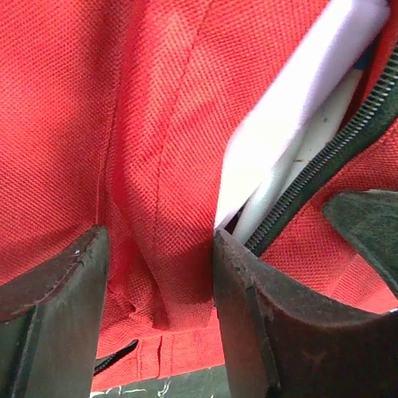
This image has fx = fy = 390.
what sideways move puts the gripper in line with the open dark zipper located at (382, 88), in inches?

Something like 2.5 in to the right.

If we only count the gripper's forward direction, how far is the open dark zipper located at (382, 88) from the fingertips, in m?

0.008 m forward.

